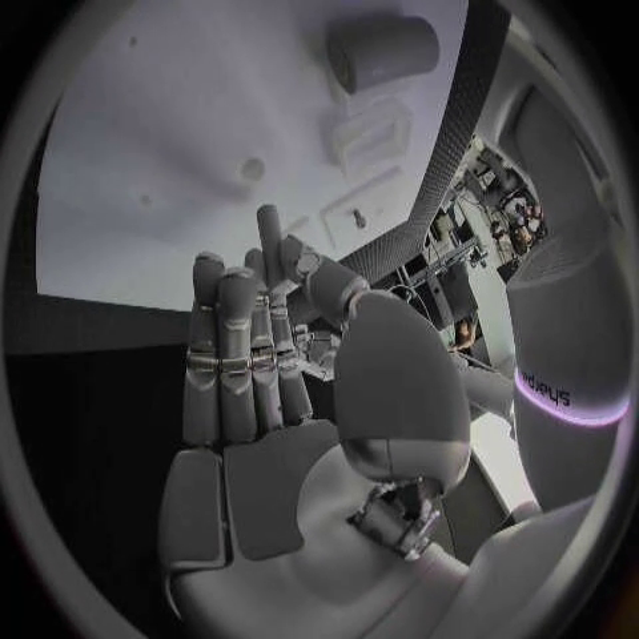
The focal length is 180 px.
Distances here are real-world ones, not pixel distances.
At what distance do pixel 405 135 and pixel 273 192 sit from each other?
0.138m

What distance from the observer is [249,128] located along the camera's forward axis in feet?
0.272

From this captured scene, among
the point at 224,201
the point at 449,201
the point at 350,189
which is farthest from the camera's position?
the point at 449,201

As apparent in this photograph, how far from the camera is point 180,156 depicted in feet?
0.233

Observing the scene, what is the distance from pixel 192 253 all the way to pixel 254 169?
0.314 feet

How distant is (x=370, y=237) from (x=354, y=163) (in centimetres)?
18.7

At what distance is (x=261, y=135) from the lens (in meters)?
0.091

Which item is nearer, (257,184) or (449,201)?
(257,184)

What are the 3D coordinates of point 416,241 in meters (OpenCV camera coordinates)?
(0.309, -0.188, 0.476)

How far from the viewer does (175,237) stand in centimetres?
11.9

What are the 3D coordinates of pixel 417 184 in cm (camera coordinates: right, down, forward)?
(15.5, -16.3, 21.6)

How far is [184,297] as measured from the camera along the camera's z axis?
0.202m

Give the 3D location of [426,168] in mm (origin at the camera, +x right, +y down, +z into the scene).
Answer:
(161, -173, 193)

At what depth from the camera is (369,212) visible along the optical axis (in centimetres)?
23.6

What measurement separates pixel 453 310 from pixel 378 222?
117.8cm

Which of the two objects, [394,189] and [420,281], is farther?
[420,281]

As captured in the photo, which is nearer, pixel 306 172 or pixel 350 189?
pixel 306 172

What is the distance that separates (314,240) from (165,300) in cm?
21.4

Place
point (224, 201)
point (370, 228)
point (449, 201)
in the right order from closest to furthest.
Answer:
1. point (224, 201)
2. point (370, 228)
3. point (449, 201)

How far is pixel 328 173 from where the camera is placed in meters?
0.149

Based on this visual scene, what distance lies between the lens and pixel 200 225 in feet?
0.414

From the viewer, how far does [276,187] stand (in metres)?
0.138

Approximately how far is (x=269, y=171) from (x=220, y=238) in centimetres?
7.4
